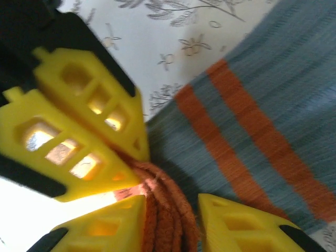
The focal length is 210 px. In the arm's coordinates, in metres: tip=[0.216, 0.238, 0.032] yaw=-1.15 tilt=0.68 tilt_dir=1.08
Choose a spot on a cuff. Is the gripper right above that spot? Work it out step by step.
Cuff: pixel (168, 210)
Where the gripper would land: (171, 203)
Gap right in the picture ≈ 0.001 m
Gap up in the picture ≈ -0.001 m
Picture right, in the arm's axes = (cos(yaw), sin(yaw)) = (cos(-1.15), sin(-1.15)) = (0.408, -0.913)
Picture up, in the arm's axes = (-sin(yaw), cos(yaw)) = (0.913, 0.408)
Move = gap right · picture right + gap up · picture up = 0.001 · (0.408, -0.913) + (-0.001) · (0.913, 0.408) = (-0.001, -0.001) m
Goal = tip + move = (0.216, 0.238) + (-0.001, -0.001) = (0.215, 0.237) m
Distance to move = √((-0.001)² + (-0.001)²) = 0.001 m
Lined up (within 0.02 m)? 0.001 < 0.02, so yes
